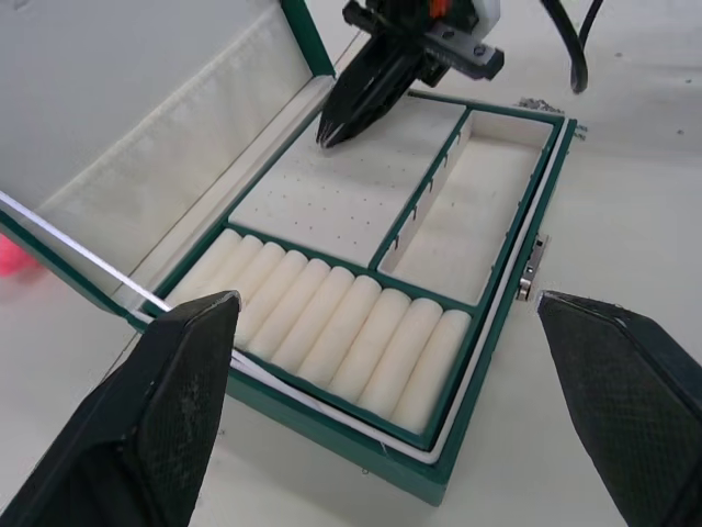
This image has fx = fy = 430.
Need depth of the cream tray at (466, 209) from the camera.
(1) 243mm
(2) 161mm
1
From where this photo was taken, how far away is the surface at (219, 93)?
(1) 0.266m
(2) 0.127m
1
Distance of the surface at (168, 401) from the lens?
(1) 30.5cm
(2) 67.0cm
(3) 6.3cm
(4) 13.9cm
3
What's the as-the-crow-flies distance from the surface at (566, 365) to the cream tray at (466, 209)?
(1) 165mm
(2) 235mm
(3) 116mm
1
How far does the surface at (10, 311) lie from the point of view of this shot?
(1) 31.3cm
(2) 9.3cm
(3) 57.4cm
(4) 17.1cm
1
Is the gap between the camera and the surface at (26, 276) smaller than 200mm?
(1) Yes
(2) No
2
